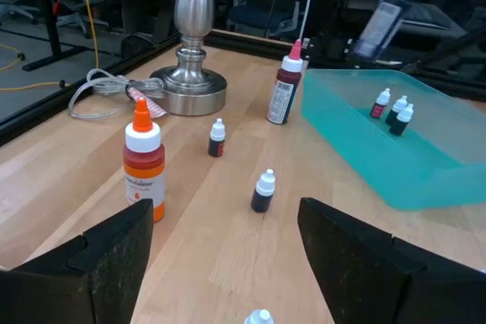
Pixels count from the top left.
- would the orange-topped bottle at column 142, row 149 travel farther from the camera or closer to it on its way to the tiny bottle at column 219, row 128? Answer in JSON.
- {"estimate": "farther"}
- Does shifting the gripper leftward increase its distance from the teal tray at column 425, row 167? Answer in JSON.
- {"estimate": true}
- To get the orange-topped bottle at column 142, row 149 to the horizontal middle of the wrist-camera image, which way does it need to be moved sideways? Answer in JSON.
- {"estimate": "right"}
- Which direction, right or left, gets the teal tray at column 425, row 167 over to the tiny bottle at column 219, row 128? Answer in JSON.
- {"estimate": "left"}
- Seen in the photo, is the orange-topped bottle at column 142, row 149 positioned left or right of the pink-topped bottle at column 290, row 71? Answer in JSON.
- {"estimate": "left"}
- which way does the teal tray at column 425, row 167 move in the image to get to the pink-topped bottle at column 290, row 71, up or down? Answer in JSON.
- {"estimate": "up"}
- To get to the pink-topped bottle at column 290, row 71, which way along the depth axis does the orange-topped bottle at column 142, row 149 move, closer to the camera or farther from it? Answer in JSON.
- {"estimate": "farther"}
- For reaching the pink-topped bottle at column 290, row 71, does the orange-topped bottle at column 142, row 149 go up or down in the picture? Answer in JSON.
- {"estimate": "up"}
